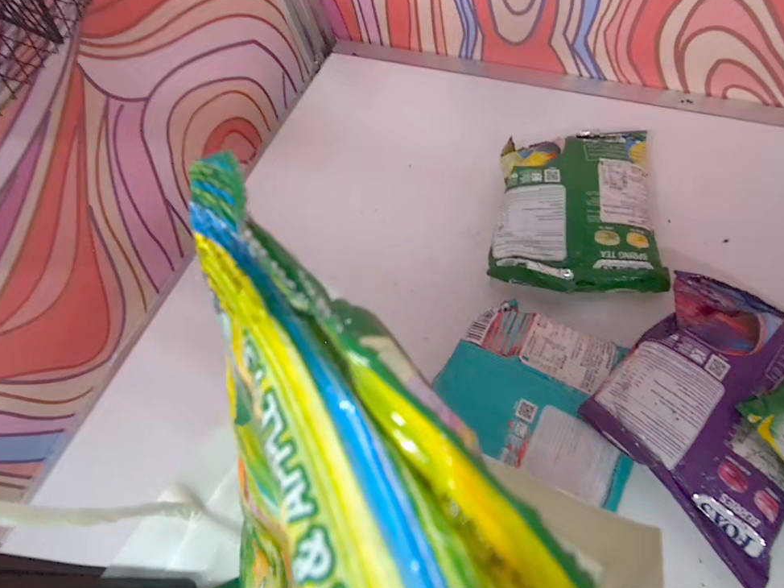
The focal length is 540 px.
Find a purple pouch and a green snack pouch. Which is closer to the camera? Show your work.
Purple pouch: pixel (725, 349), depth: about 34.6 cm
Green snack pouch: pixel (575, 215), depth: about 43.8 cm
Depths: 34.6 < 43.8
Answer: purple pouch
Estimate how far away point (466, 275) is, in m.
0.483
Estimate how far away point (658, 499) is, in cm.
35.9
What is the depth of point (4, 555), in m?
0.164
